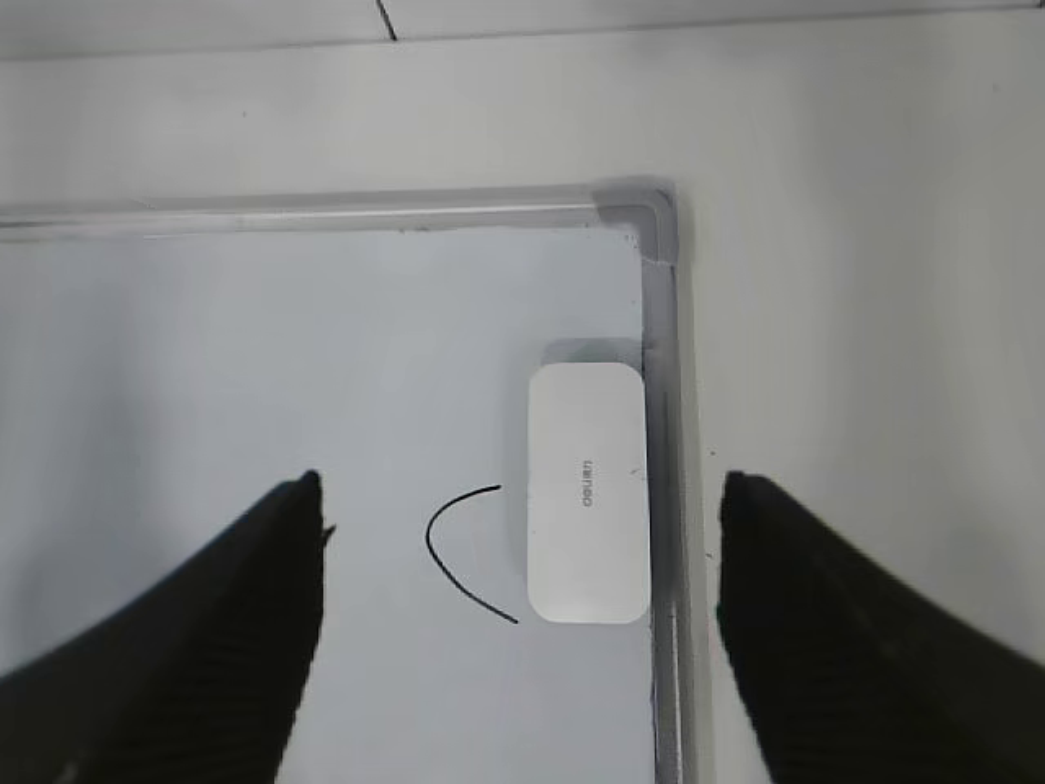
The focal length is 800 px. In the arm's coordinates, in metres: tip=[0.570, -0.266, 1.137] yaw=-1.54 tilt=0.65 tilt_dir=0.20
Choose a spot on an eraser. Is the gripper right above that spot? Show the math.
Eraser: at (586, 492)
Going straight down, the gripper lands at: (578, 534)
Error right in the picture: about 0.005 m
Error up in the picture: about 0.021 m
Picture right, in the arm's axes = (cos(yaw), sin(yaw)) = (cos(-1.54), sin(-1.54)) = (0.031, -1.000)
Picture up, in the arm's axes = (-sin(yaw), cos(yaw)) = (1.000, 0.031)
Move = error right * picture right + error up * picture up = 0.005 * (0.031, -1.000) + 0.021 * (1.000, 0.031) = (0.021, -0.004) m
Goal = tip + move = (0.570, -0.266) + (0.021, -0.004) = (0.591, -0.270) m
Length of the move = sqrt(0.021^2 + (-0.004)^2) = 0.021 m
Lined up (within 0.02 m)? 0.021 >= 0.02, so no
